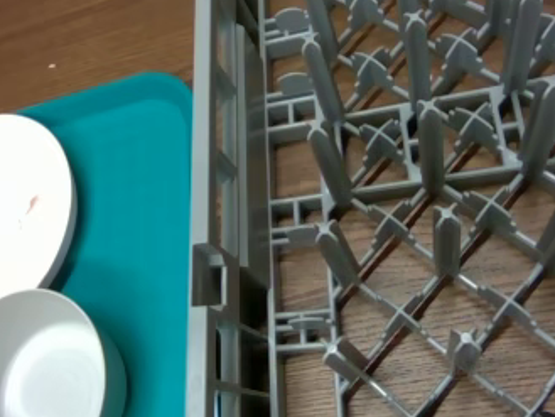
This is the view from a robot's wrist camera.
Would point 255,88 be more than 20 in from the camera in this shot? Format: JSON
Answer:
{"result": false}
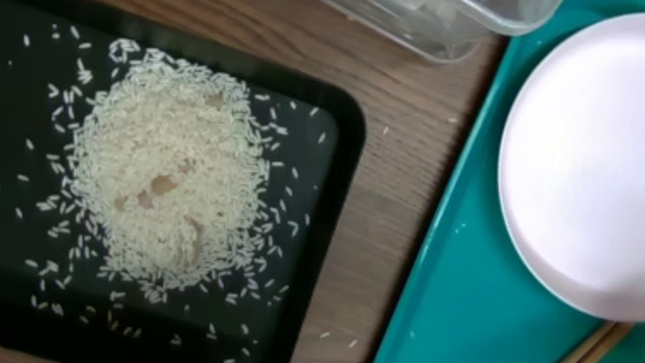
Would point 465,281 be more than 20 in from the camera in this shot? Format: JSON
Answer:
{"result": false}
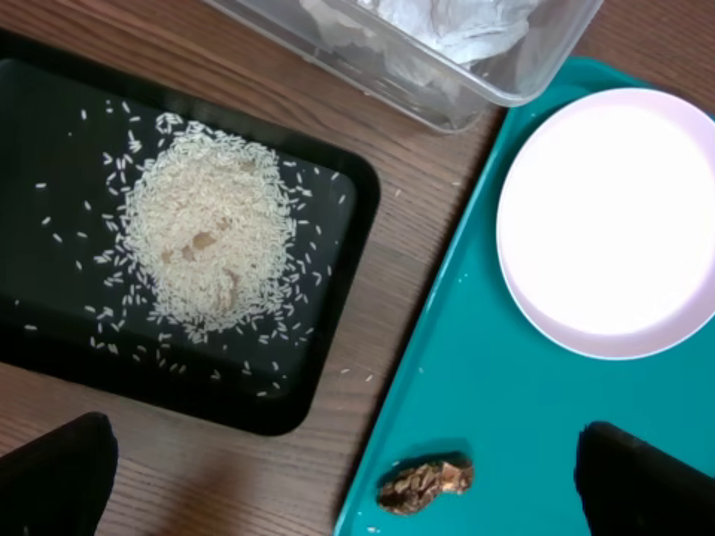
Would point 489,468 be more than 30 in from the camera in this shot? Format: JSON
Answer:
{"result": false}
